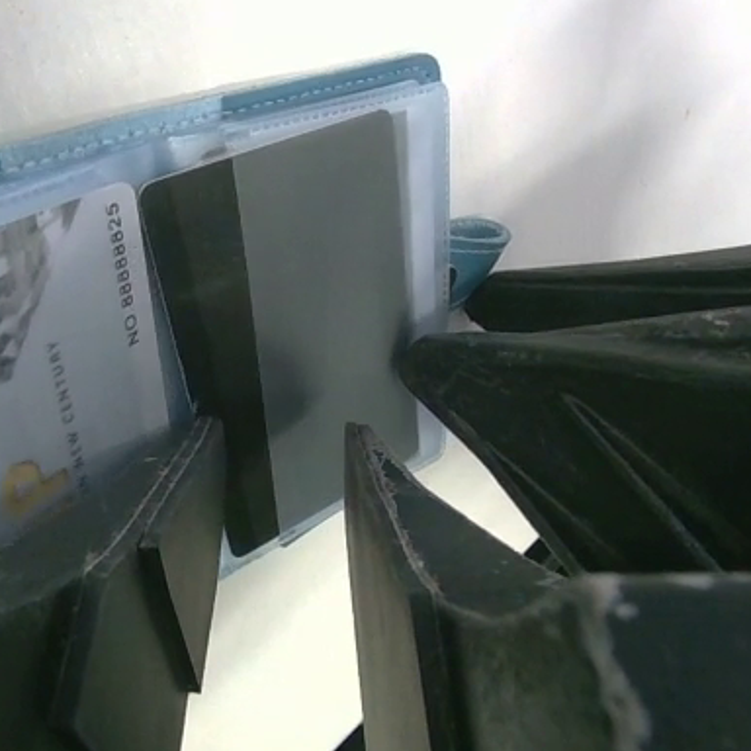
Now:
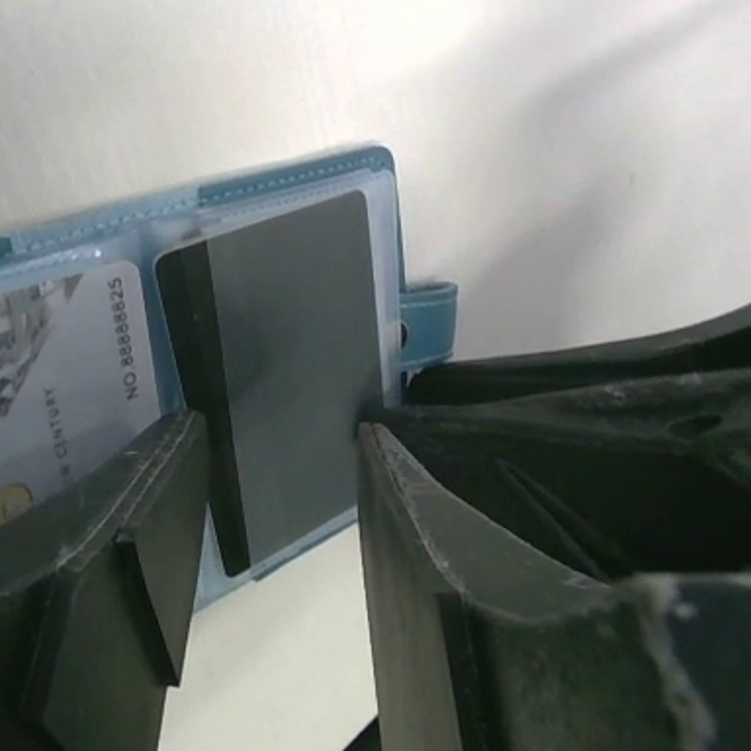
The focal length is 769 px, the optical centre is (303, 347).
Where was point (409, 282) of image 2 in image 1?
[452, 218]
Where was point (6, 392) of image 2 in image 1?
[8, 351]
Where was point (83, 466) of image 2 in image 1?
[99, 436]
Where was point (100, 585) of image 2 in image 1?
on the gripper
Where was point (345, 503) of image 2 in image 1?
hidden
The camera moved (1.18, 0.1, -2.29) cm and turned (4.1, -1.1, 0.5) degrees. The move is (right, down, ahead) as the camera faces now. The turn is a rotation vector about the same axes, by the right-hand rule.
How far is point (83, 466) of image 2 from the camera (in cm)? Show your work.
Match in image 1: (99, 436)
Lens distortion: small
Corrected for the turn = (99, 436) rotated by (-4.1, 1.1, -0.5) degrees = (114, 493)
Parallax in x = 114 − 83 = 31 px
Pixels from centre = 114 − 303 = -189 px
Depth = (focal length × move right − pixels from centre × move ahead) ÷ parallax = (769 × 1.18 − (-189) × (-2.29)) ÷ 31 = (907.42 − 432.81) ÷ 31 = 474.61 ÷ 31 = 15.3 cm
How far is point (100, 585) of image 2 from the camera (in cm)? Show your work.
Match in image 1: it moves with the camera, so can't triangulate
Depth by eye ≈ 8.0 cm
